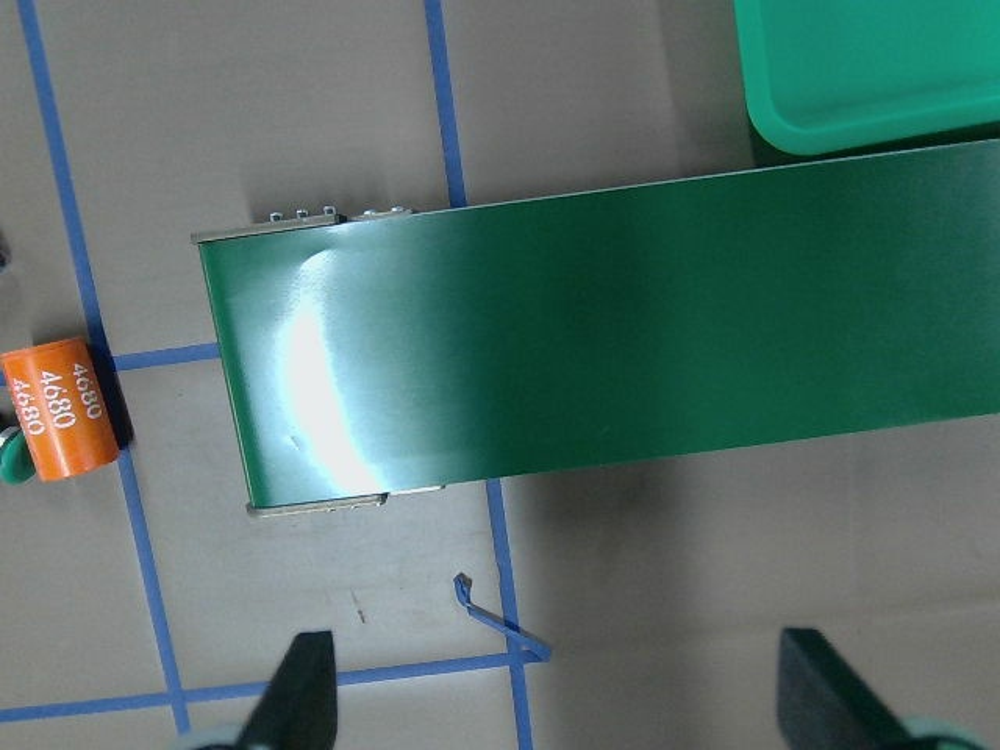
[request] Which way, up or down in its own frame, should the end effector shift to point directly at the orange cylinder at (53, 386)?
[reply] up
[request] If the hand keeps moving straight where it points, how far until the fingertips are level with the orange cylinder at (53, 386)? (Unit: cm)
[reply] 26.8 centimetres
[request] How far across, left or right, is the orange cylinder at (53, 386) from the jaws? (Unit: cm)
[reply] left: 27.8 centimetres
